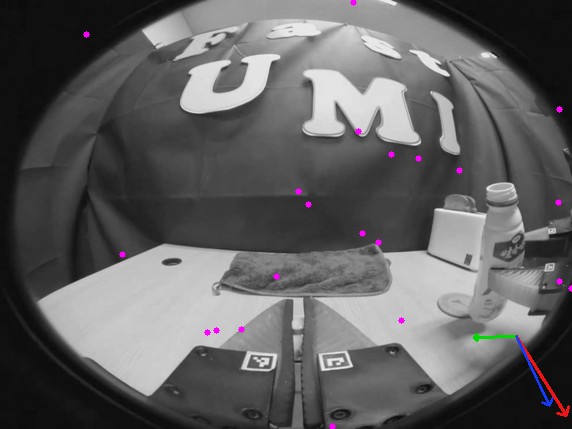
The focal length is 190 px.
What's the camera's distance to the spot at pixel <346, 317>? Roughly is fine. 259 millimeters.
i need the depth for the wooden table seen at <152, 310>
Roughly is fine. 232 millimeters.
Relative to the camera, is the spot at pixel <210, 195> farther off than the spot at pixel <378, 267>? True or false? True.
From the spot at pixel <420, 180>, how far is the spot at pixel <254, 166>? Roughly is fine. 542 millimeters.
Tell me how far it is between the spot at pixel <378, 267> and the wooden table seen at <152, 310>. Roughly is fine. 473 millimeters.
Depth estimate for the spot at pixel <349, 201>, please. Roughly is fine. 552 millimeters.
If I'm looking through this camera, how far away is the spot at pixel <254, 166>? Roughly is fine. 547 millimeters.
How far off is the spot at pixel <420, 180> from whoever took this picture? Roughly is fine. 523 millimeters.
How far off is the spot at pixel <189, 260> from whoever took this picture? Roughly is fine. 501 millimeters.
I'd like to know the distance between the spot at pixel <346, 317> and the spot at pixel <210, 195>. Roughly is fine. 515 millimeters.
